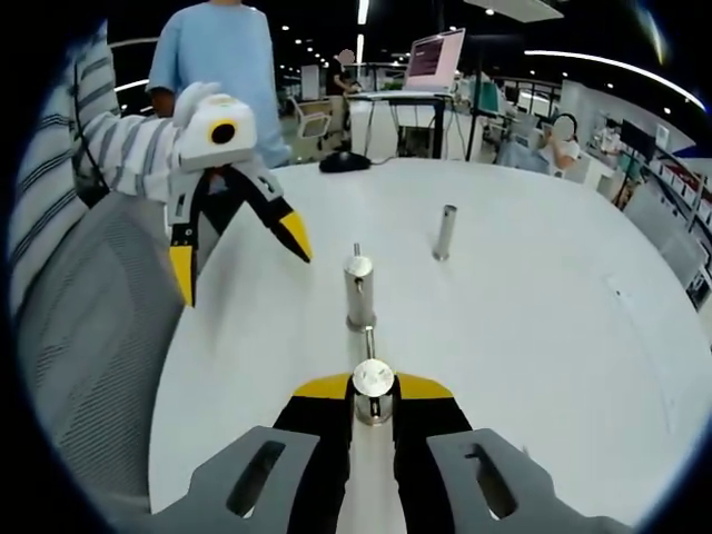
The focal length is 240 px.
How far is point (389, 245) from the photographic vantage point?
0.901 ft

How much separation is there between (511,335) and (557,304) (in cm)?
9.0

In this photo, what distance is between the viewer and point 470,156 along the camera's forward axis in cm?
164.2

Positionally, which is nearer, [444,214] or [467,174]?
[444,214]

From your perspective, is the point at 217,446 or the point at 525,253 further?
the point at 525,253

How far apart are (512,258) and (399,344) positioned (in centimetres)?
18.8

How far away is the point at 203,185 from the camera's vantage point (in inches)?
6.77

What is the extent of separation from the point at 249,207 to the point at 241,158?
0.191m

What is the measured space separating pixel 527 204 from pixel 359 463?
0.489 meters

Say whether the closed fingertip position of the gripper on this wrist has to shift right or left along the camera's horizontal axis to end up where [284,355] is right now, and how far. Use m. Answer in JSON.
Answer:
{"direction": "left", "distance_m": 0.071}

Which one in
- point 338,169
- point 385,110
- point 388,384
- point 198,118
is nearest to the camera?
point 388,384

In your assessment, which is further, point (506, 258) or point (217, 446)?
point (506, 258)

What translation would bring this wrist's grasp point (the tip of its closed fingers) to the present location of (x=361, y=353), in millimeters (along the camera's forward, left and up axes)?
(51, 9, -2)

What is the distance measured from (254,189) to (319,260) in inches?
4.12

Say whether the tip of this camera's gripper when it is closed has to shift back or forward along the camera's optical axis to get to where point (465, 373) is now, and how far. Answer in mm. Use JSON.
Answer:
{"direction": "forward", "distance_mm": 34}

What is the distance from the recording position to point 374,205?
34.6 cm

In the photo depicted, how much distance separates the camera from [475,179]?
443 millimetres

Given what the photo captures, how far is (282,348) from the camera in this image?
0.177 meters

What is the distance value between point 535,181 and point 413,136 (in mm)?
2069

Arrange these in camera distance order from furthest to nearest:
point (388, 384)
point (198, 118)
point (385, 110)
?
point (385, 110), point (198, 118), point (388, 384)

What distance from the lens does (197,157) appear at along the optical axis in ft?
0.483

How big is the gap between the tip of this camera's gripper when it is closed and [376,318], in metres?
0.075

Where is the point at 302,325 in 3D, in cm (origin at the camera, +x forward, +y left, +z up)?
(19.5, 5.7, -4.7)

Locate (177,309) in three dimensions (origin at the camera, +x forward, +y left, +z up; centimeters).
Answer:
(20.9, 22.6, -4.6)

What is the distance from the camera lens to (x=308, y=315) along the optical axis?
20.3 cm

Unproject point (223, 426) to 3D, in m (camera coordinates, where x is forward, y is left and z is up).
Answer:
(0.123, 0.109, -0.117)

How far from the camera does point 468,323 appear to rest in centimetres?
19.3
